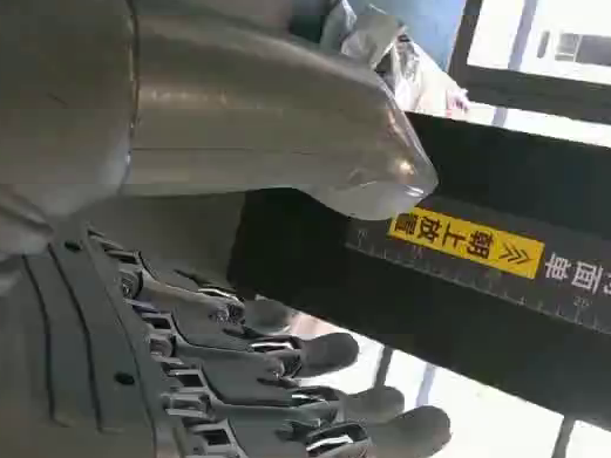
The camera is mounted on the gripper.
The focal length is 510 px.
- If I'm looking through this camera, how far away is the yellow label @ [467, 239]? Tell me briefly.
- Roughly 31 cm from the viewpoint.
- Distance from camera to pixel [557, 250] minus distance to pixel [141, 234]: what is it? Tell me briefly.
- Looks like -5 cm.
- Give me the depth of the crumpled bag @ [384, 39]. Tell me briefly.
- Roughly 42 cm.
